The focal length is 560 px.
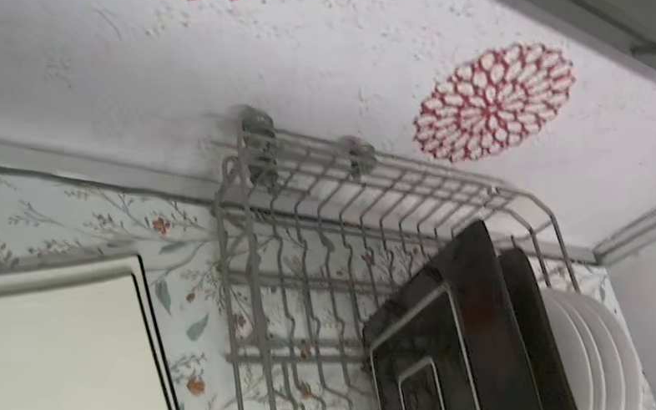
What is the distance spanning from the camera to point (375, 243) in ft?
2.17

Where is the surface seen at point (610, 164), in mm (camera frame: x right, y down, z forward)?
(378, -46, 760)

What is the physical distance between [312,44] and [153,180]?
193 millimetres

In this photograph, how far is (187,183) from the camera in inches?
22.39

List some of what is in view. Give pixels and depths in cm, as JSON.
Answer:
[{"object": "round plates", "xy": [607, 365], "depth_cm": 48.2}]

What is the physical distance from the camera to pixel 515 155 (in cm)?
70.4

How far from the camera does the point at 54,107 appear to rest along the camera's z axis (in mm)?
499

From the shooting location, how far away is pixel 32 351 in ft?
1.29

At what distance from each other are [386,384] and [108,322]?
24.4 cm

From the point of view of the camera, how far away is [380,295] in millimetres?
622

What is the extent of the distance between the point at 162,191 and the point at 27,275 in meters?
0.15

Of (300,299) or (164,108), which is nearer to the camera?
(164,108)

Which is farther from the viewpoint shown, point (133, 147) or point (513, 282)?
point (133, 147)

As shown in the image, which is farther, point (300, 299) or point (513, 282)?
point (300, 299)

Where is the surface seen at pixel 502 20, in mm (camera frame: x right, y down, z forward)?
(154, -148, 523)

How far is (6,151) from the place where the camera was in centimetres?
49.7

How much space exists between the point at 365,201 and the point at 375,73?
0.509ft

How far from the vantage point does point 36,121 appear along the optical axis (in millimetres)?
507
